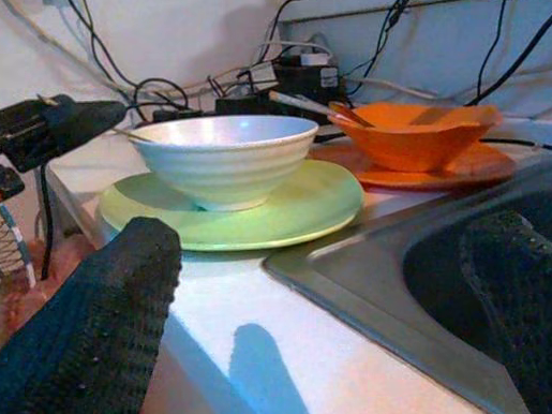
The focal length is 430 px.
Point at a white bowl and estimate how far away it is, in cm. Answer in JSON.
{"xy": [226, 162], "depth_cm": 30.3}
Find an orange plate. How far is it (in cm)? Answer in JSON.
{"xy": [481, 165], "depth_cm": 45.7}
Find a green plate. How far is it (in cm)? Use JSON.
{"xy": [318, 200], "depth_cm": 35.7}
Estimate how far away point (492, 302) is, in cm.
9.0
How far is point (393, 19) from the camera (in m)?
0.614
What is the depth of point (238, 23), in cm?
89.2
